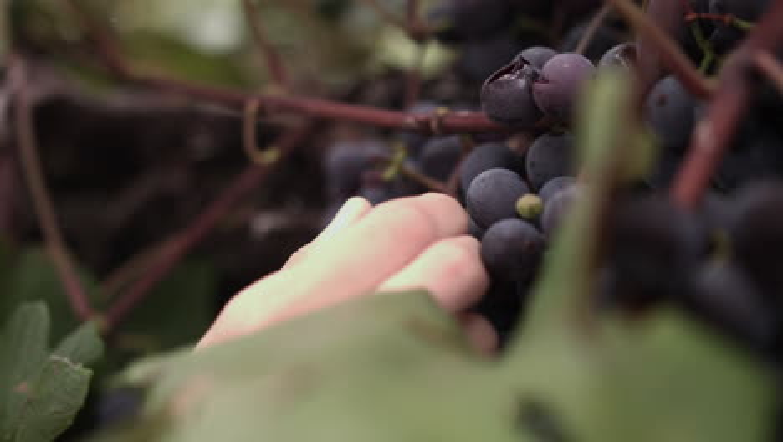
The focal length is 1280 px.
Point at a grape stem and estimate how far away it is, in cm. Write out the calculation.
Pixel: (42, 193)
Endpoints: (12, 56), (82, 320)
Span in pixels = √((82 - 12)² + (320 - 56)²) = 273 px
Real span ≈ 7.5 cm
Distance from the camera = focal length × real span / span in pixels = 1280 × 7.5 / 273 = 35.2 cm
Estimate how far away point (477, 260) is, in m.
0.197
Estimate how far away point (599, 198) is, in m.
0.154
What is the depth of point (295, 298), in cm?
18.8
